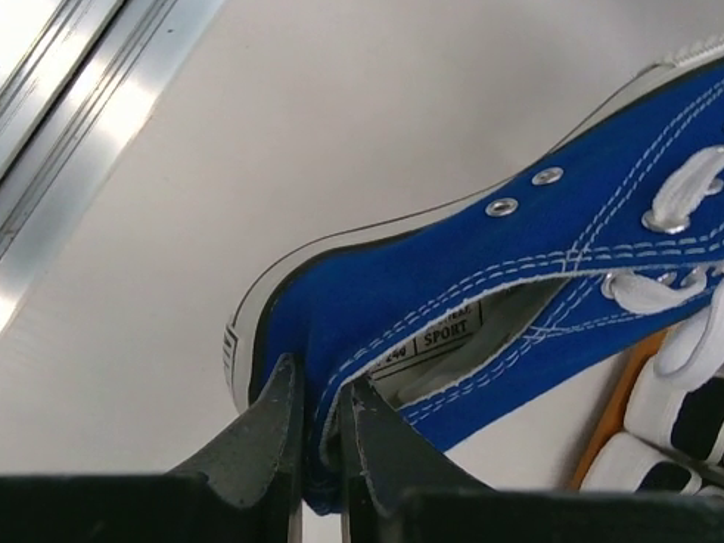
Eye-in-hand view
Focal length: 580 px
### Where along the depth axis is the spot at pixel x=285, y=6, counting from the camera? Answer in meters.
Roughly 0.318 m.

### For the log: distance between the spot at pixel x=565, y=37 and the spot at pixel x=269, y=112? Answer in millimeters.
Roughly 230 mm.

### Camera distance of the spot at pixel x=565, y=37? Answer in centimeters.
Roughly 41.8 cm.

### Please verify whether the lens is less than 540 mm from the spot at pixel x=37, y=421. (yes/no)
Yes.

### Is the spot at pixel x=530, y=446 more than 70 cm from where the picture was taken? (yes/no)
No.

